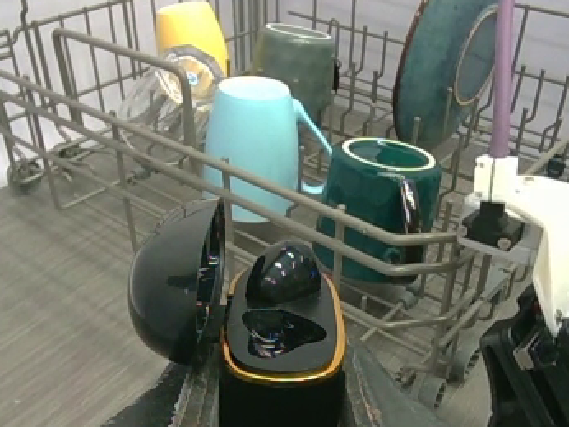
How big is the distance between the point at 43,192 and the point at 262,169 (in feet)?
0.882

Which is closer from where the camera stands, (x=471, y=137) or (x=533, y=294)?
(x=533, y=294)

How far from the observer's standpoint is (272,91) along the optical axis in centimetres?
52.4

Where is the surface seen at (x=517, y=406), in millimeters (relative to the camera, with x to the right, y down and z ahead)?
(106, 88, 285)

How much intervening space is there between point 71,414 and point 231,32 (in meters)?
0.607

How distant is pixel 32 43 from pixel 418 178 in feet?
1.340

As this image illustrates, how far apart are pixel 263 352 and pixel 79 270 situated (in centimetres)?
47.2

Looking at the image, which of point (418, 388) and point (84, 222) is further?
point (84, 222)

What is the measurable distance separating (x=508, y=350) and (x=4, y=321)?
381mm

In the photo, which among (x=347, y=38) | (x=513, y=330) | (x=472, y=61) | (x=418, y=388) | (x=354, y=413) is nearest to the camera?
(x=354, y=413)

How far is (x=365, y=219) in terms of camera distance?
45.4 cm

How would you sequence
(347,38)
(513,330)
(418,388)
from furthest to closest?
(347,38), (418,388), (513,330)

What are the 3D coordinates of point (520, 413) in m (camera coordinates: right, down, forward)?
(0.108, 0.091, 0.285)

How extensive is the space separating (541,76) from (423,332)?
1.280 feet

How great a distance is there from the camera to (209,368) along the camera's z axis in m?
0.114

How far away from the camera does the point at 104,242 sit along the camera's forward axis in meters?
0.590

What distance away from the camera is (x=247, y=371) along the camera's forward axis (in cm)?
10.9

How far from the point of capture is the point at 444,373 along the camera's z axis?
44.2cm

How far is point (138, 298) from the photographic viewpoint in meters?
0.105

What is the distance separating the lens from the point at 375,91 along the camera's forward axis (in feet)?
2.727

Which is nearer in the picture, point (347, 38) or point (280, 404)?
point (280, 404)

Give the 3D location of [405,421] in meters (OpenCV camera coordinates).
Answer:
(0.017, 0.030, 0.090)

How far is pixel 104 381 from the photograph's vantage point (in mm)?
441
